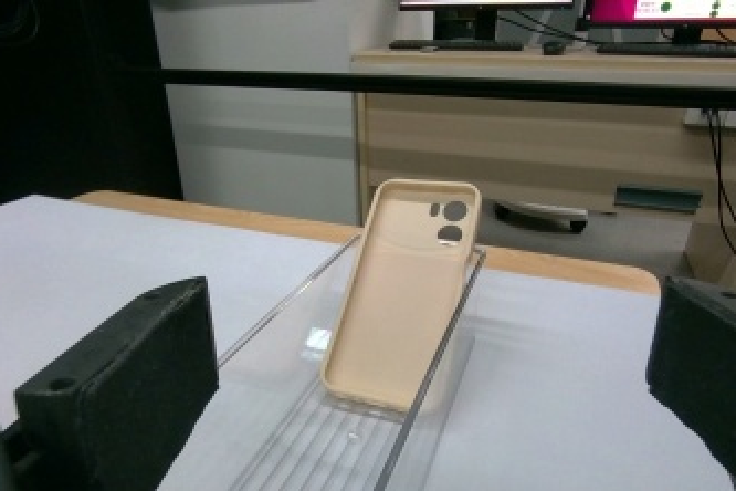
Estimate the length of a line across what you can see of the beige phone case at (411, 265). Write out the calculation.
Actual size ≈ 16.7 cm
Endpoints: (369, 401), (438, 181)
Size in pixels = √((438 - 369)² + (401 - 181)²) = 231 px
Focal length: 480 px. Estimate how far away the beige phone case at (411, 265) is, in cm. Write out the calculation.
Depth = focal length × actual size / size in pixels = 480 × 16.7 / 231 = 34.7 cm
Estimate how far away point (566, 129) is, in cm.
136.2
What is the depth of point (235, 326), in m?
0.383
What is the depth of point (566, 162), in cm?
140.4
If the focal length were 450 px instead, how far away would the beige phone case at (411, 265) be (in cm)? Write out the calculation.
Depth = focal length × actual size / size in pixels = 450 × 16.7 / 231 = 32.5 cm
